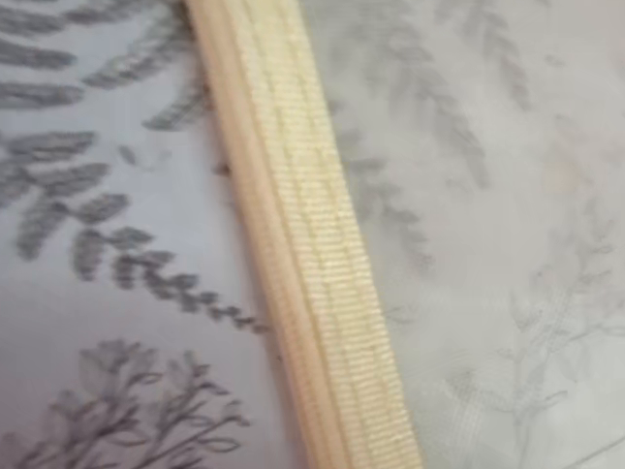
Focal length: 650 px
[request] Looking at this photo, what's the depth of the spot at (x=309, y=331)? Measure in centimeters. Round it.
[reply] Depth: 10 cm.
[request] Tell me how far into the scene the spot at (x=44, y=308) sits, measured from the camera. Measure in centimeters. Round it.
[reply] Roughly 9 cm from the viewpoint.
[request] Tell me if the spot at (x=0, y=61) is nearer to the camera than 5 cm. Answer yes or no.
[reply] no
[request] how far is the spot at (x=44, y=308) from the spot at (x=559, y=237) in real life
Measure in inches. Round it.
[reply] About 3 in.
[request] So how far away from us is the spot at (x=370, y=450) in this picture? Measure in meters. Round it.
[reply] Depth: 0.09 m.
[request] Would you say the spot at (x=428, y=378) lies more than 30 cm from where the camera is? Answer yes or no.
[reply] no
